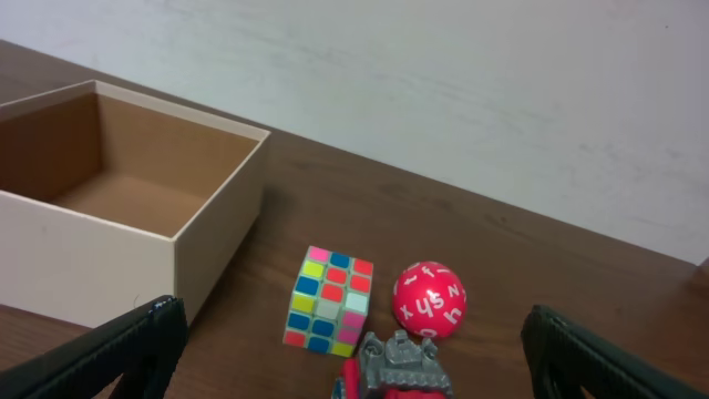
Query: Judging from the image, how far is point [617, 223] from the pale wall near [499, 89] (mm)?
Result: around 304 mm
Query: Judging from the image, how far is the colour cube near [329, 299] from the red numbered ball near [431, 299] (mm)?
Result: around 87 mm
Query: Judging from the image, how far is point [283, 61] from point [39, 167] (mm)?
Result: around 357 mm
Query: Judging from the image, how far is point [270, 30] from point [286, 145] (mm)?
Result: around 176 mm
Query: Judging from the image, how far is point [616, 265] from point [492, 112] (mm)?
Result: around 290 mm
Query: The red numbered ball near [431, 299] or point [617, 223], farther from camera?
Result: point [617, 223]
